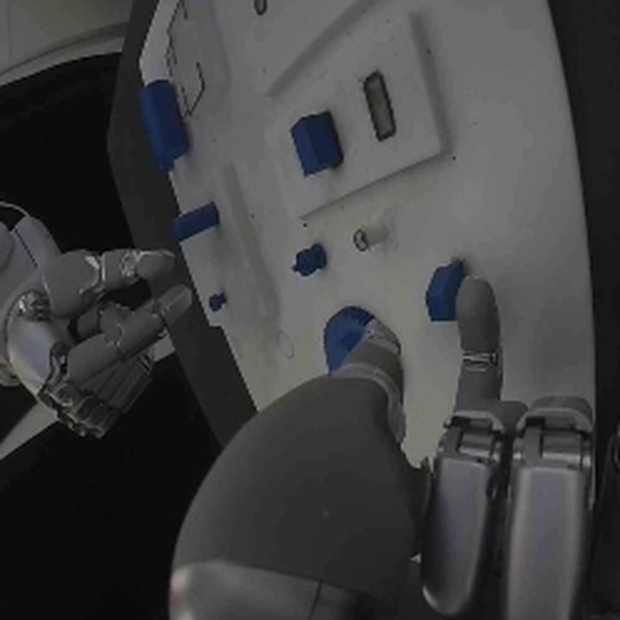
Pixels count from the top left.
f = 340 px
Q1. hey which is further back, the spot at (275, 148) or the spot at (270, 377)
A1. spot at (270, 377)

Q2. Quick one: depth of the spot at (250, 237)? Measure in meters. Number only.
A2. 0.272

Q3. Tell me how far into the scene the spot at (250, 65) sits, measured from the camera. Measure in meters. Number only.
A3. 0.212

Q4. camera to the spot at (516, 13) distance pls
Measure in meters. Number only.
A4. 0.090

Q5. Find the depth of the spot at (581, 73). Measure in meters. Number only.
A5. 0.083

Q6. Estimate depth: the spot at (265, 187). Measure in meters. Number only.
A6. 0.242

